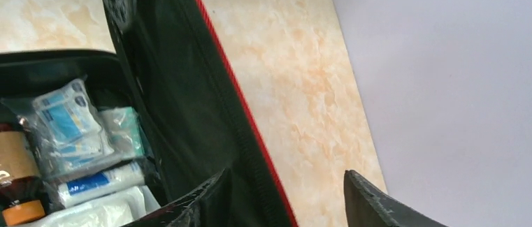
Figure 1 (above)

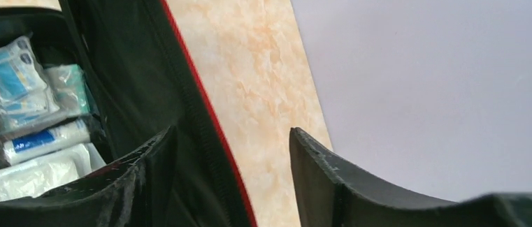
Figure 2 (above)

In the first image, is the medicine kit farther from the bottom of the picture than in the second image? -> no
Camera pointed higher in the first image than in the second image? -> yes
